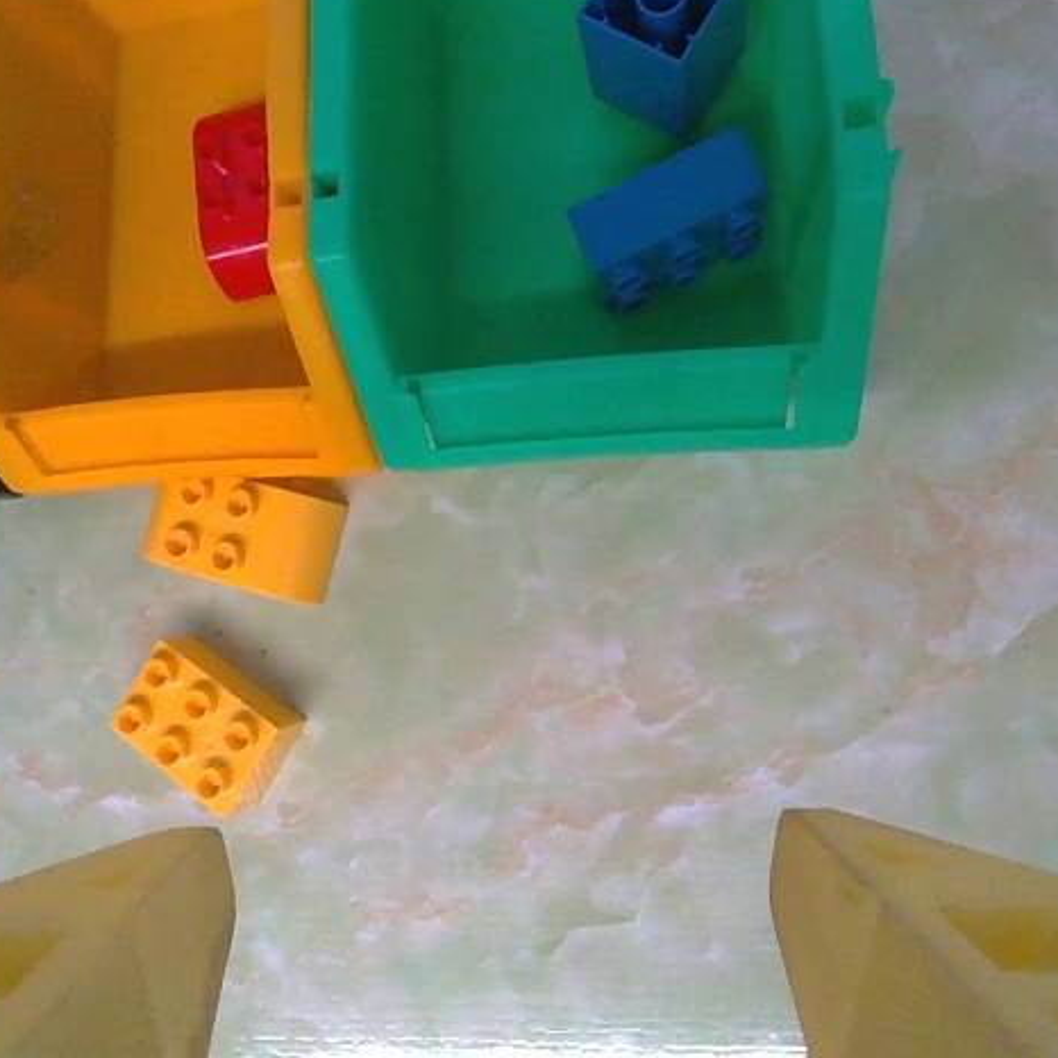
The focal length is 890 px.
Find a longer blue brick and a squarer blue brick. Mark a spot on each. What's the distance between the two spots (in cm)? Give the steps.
Longer blue brick: at (673, 219), depth ≈ 22.3 cm
Squarer blue brick: at (664, 32), depth ≈ 22.5 cm
Offset across the image ≈ 4.9 cm
Depth offset = 22.5 − 22.3 = 0.2 cm
Total distance = √(offset across the image² + depth offset²) = √(4.9² + 0.2²) = 4.9 cm
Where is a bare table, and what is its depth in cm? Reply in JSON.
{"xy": [770, 607], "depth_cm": 24.1}
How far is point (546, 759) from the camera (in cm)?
25.2
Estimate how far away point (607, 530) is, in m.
0.25
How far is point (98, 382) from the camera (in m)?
0.29
